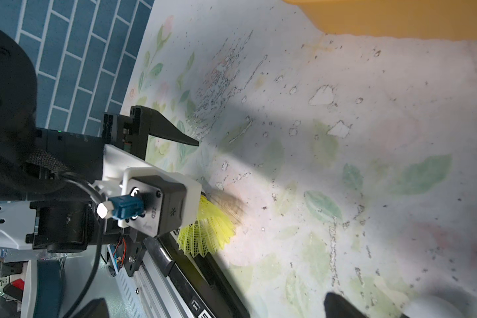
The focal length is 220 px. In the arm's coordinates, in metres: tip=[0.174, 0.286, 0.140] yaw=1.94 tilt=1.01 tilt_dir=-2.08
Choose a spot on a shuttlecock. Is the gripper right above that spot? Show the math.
Shuttlecock: at (203, 238)
Going straight down, the gripper lands at: (326, 274)
Offset right in the image: about -0.134 m
Offset up in the image: about 0.027 m
Image right, in the arm's axes = (cos(yaw), sin(yaw)) = (cos(1.94), sin(1.94)) = (-0.361, 0.933)
Image up, in the arm's axes = (-sin(yaw), cos(yaw)) = (-0.933, -0.361)
Move = offset right * image right + offset up * image up = -0.134 * (-0.361, 0.933) + 0.027 * (-0.933, -0.361) = (0.023, -0.135) m
Target = tip + move = (0.174, 0.286) + (0.023, -0.135) = (0.197, 0.151) m
Length of the move = sqrt(0.023^2 + (-0.135)^2) = 0.137 m
Lined up (within 0.02 m)? 0.137 >= 0.02, so no
